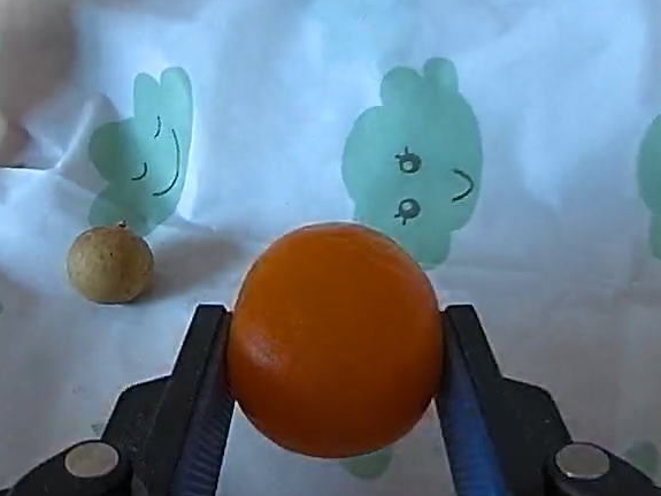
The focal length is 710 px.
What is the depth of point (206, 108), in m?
0.24
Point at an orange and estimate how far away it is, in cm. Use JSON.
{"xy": [336, 325], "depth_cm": 10.3}
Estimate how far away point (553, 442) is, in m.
0.08
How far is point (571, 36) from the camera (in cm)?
20.9
